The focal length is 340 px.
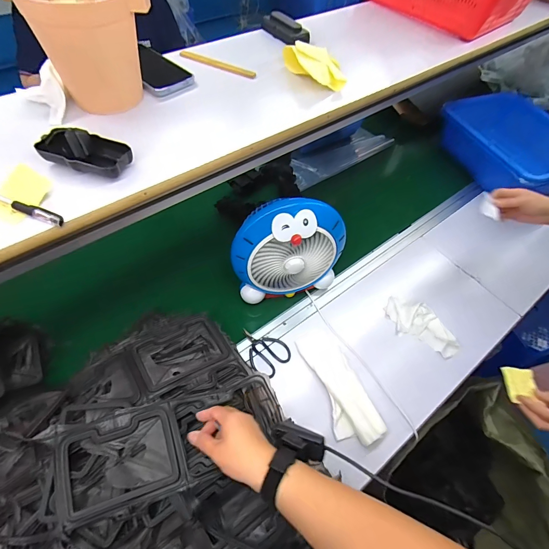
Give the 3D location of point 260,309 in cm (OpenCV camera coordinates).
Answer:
(-3.4, 8.5, 81.8)

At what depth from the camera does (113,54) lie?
465 mm

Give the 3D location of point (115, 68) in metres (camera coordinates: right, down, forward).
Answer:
(-0.226, -0.292, 0.480)

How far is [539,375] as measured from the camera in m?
0.959

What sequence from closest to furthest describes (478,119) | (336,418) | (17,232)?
(17,232), (336,418), (478,119)

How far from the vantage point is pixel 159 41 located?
3.381 ft

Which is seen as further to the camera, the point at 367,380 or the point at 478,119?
the point at 478,119

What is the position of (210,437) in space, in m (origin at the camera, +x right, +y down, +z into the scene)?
(-0.087, 0.224, 0.466)

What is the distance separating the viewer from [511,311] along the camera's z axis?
2.555 ft

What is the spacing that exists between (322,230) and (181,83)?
1.114 ft

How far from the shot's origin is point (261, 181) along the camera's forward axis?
37.12 inches

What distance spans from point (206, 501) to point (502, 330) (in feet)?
2.383

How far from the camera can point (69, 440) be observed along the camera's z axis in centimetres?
48.6

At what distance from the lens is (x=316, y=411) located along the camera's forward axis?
638 mm

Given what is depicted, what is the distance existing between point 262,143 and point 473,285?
2.138ft

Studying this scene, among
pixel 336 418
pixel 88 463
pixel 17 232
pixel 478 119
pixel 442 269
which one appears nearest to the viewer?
pixel 17 232

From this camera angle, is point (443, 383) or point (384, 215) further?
point (384, 215)

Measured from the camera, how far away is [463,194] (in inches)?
39.37

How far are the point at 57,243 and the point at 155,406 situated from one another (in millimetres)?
281

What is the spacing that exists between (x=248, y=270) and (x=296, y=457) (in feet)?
1.130

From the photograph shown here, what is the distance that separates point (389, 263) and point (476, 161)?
36.8 centimetres

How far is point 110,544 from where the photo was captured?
1.520 feet
